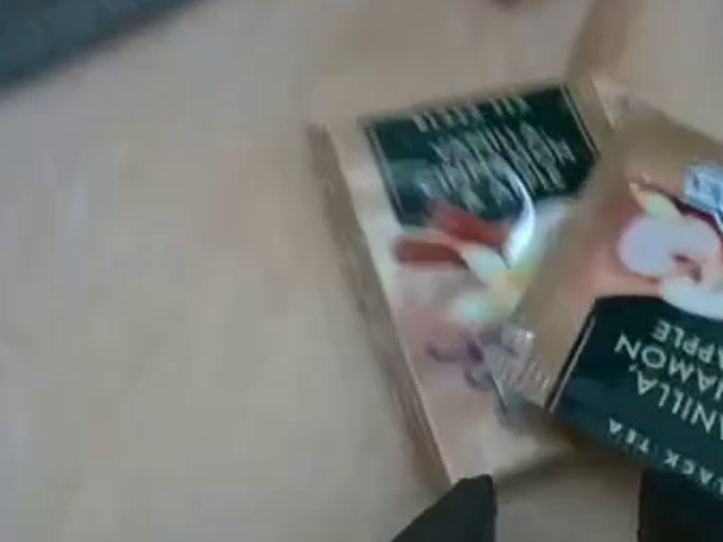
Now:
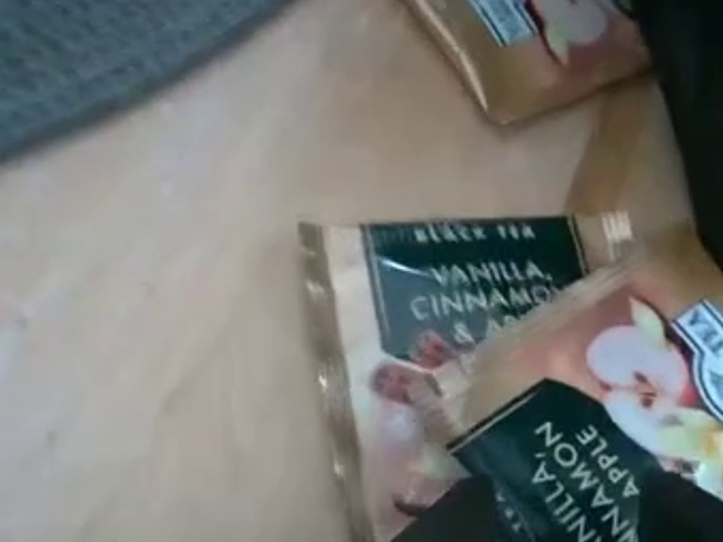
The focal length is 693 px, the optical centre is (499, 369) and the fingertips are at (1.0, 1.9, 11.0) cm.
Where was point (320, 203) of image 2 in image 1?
[331, 97]
